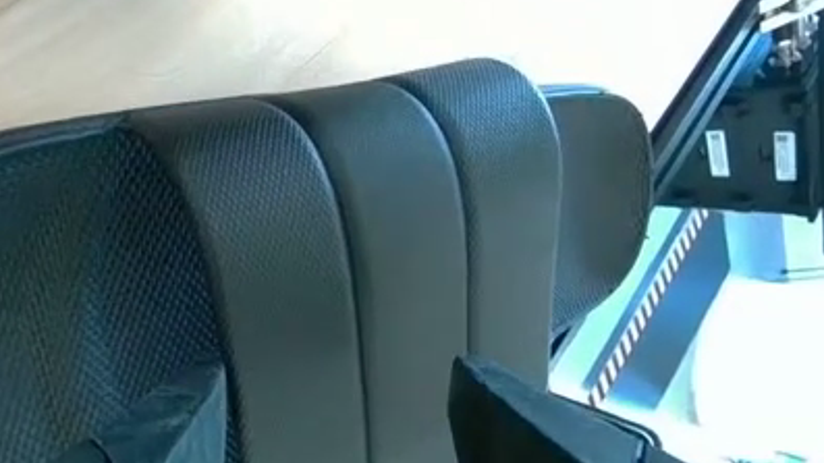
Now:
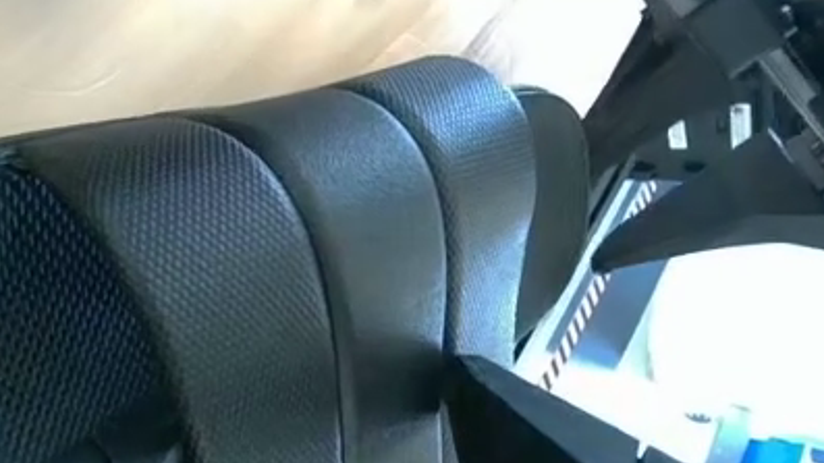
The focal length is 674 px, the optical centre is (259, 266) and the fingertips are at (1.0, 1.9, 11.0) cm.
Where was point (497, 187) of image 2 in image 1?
[518, 183]
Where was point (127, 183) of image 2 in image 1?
[204, 148]
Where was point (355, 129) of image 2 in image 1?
[393, 119]
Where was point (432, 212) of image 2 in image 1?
[452, 199]
